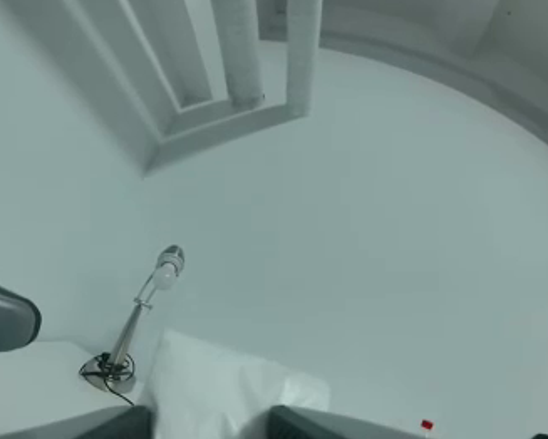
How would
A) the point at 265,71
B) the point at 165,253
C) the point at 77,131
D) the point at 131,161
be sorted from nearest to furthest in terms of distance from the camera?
the point at 165,253
the point at 77,131
the point at 131,161
the point at 265,71

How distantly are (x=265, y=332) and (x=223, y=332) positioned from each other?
12.4cm

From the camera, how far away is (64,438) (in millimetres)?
40

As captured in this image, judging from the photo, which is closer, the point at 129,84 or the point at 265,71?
the point at 129,84

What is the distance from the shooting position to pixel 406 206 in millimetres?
870

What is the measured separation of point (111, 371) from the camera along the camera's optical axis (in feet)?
1.551

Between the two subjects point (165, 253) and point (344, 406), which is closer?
point (165, 253)

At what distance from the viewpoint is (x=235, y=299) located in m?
0.725

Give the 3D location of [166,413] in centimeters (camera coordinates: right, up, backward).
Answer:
(-4.4, -8.6, -8.4)

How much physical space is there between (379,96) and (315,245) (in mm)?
744

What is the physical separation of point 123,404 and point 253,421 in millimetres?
565

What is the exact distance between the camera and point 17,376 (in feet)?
0.922

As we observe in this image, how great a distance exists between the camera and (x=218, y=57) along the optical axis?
0.957 metres

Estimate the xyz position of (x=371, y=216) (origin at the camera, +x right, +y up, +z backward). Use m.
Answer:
(0.314, 0.014, -0.849)

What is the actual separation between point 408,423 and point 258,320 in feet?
1.810

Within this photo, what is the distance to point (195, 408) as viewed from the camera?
0.089 m

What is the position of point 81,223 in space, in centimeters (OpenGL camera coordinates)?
(-58.5, 1.4, -64.4)

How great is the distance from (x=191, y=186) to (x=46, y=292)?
0.603 metres

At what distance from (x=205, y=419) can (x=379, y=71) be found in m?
1.434

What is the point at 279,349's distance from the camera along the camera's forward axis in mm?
668

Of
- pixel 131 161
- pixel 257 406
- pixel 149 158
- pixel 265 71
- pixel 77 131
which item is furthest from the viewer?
pixel 265 71

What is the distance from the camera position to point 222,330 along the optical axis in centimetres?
68.2

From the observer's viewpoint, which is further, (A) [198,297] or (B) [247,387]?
(A) [198,297]
